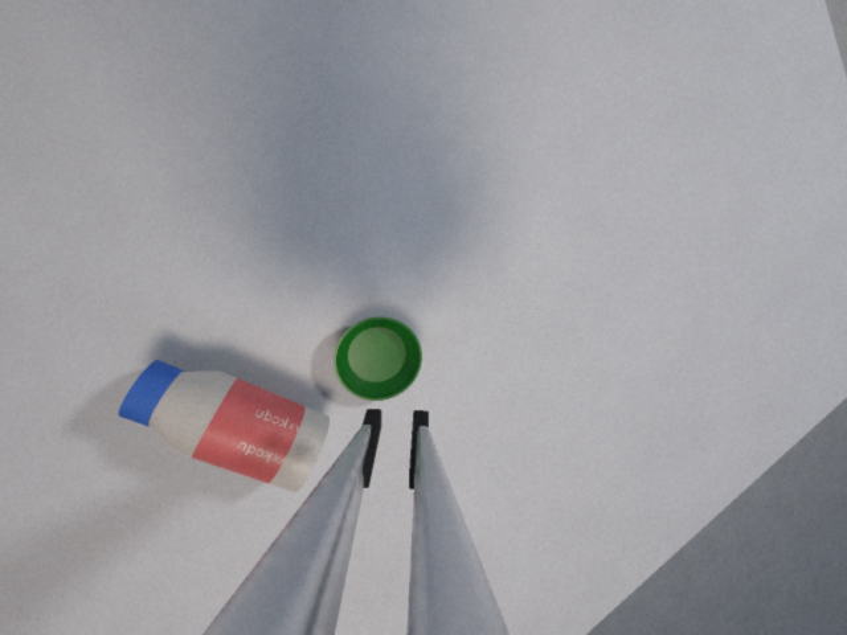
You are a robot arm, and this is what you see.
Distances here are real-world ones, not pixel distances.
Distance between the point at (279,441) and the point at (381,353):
74 mm
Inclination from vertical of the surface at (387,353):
90°
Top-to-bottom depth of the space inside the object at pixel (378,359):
9 mm
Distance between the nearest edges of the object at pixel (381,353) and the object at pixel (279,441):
18 mm
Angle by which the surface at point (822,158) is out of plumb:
90°
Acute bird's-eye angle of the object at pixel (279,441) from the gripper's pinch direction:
30°
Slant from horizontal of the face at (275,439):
29°
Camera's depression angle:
72°
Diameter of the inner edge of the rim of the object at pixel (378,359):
49 mm
